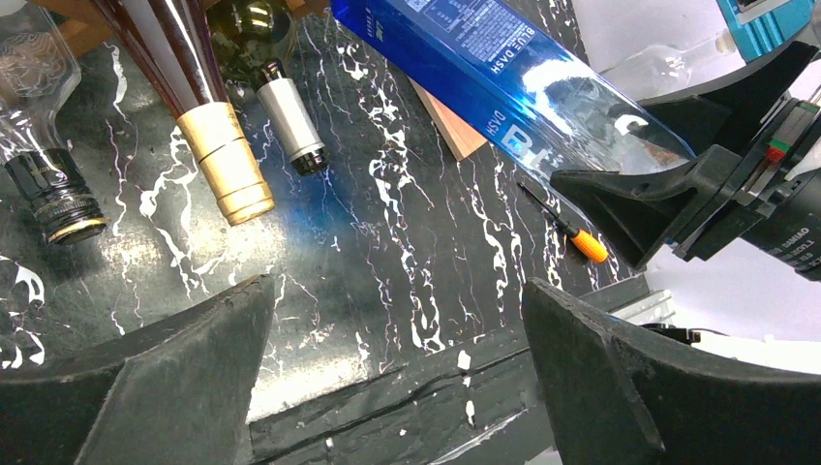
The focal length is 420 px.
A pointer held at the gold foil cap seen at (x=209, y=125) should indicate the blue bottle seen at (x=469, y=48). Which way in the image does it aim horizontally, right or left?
right
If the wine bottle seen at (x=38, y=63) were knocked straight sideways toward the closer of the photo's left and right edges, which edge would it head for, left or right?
left
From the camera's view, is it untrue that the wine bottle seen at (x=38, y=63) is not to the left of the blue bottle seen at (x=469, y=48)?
yes
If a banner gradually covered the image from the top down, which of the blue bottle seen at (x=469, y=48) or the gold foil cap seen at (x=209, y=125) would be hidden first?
the blue bottle
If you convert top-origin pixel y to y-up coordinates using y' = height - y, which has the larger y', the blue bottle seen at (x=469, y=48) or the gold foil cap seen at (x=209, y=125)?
the blue bottle
